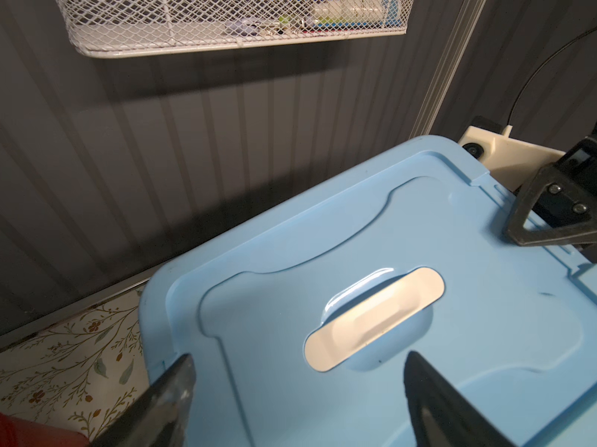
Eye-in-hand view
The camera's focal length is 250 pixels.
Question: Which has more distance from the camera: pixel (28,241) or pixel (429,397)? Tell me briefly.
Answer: Pixel (28,241), I'd say.

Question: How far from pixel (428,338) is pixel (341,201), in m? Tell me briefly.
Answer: roughly 0.120m

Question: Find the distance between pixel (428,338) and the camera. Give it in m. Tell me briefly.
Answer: Roughly 0.176m.

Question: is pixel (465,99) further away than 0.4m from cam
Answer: Yes.

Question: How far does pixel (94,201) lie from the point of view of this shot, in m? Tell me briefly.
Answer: Estimated at 0.367m.

